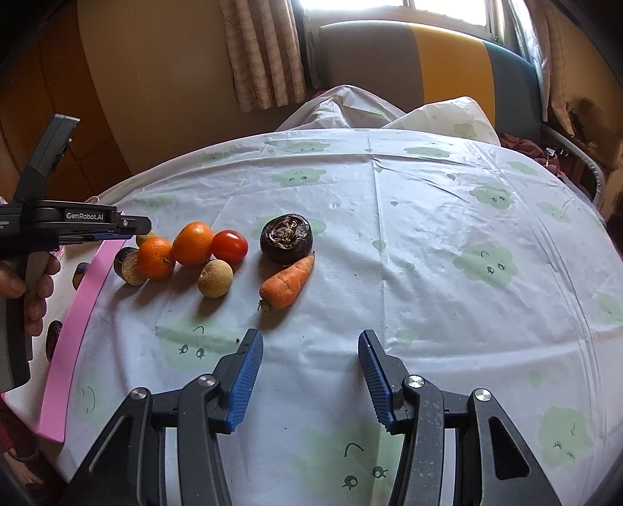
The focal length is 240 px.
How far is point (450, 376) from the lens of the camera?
0.352 feet

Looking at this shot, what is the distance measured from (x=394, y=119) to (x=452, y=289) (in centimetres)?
64.4

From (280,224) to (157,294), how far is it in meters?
0.126

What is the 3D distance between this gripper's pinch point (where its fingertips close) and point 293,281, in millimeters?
40

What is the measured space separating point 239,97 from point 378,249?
1.072 m

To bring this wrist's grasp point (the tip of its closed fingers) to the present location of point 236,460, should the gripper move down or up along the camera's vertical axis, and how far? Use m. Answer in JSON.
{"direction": "down", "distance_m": 0.063}

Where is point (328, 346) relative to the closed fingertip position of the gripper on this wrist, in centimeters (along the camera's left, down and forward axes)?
(-1.0, 0.7, 0.4)

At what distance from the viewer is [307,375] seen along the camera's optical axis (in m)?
0.123

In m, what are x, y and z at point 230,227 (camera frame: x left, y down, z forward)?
(0.079, -0.043, 0.226)

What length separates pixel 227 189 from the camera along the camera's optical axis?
280 mm

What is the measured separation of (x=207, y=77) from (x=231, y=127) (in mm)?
335

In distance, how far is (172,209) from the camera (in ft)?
0.905

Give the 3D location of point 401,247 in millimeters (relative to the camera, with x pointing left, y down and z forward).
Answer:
(-71, -19, 177)

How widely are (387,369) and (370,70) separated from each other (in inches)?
40.10

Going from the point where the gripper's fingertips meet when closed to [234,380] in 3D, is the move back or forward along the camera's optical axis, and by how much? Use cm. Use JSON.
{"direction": "back", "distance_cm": 5.4}

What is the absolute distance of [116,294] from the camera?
187mm

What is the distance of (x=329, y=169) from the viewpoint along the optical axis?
0.272 metres

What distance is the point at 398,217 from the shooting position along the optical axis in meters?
0.200

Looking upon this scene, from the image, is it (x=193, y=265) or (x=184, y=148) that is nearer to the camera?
(x=193, y=265)

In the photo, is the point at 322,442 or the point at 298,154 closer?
the point at 322,442

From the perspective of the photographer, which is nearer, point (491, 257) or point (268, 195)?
point (491, 257)

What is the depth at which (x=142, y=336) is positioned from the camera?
0.152 meters

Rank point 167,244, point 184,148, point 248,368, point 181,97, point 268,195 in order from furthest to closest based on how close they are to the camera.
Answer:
1. point 184,148
2. point 181,97
3. point 268,195
4. point 167,244
5. point 248,368

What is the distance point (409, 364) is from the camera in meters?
0.118

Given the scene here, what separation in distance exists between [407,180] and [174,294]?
0.261 meters

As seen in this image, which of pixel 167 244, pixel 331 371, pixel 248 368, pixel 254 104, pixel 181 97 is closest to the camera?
pixel 248 368

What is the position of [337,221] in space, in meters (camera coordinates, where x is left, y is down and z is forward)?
(-0.024, -0.044, 0.207)
